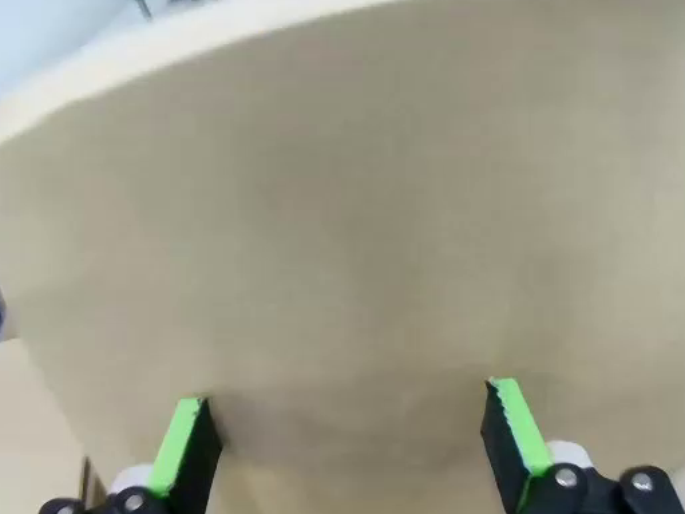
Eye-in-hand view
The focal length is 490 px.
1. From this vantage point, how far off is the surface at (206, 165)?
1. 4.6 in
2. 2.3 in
1. 4.6 in
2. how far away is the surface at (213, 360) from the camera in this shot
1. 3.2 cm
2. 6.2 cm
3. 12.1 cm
3. 12.1 cm
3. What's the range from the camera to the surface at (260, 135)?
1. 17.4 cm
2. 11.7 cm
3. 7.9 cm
2. 11.7 cm
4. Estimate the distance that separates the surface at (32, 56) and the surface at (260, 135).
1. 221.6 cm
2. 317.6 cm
2. 317.6 cm
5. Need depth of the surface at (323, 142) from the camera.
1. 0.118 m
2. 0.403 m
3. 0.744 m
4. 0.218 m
1. 0.118 m
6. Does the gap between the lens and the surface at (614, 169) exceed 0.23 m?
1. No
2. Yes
1. No
